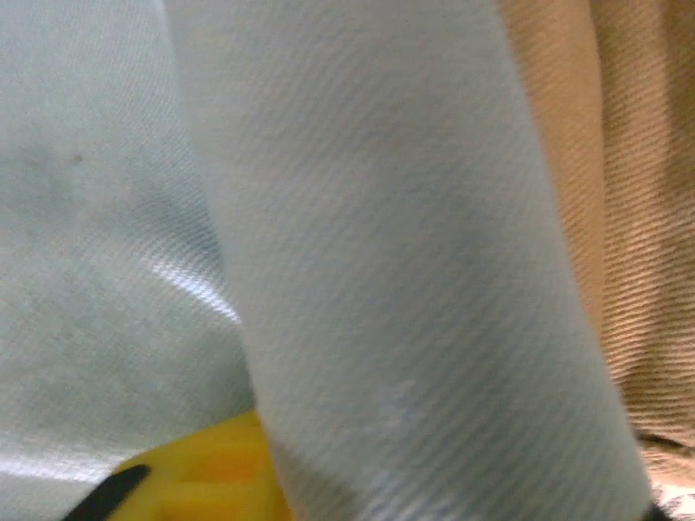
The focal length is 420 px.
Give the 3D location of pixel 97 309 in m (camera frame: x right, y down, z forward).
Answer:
(-0.059, 0.011, 0.097)

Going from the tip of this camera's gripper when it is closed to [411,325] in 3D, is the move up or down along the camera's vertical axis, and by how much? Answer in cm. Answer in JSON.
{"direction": "up", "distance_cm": 2.6}

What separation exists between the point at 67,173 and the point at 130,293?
0.117 ft

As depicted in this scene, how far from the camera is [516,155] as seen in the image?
0.065m

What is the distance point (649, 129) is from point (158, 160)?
112 mm

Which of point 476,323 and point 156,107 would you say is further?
point 156,107

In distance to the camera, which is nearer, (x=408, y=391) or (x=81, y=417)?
(x=408, y=391)

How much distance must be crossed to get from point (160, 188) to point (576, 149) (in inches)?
3.58

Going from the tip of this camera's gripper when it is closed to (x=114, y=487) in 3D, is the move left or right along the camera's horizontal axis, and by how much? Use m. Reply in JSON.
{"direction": "left", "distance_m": 0.035}

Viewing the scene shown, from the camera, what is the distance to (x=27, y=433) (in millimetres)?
98

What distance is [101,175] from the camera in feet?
0.327

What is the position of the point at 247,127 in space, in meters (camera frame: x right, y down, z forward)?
(-0.016, -0.020, 0.063)

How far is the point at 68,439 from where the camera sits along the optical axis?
0.097 metres

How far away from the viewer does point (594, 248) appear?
91 mm

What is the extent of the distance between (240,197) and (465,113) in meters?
0.036

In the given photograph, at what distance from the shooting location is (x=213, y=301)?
3.57 inches

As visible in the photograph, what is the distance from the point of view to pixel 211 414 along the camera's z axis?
0.294 ft

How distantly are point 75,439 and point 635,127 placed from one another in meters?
0.148

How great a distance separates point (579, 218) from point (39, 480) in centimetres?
13.6

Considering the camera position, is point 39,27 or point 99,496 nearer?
point 99,496

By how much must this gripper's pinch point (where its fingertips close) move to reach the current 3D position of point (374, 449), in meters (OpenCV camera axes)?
(0.001, -0.011, -0.041)

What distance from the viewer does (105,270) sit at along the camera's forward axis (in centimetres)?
9.6

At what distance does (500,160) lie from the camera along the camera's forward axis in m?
0.063

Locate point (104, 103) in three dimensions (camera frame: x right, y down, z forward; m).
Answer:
(-0.058, -0.037, 0.099)

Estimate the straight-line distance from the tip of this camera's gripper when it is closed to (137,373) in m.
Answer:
0.051
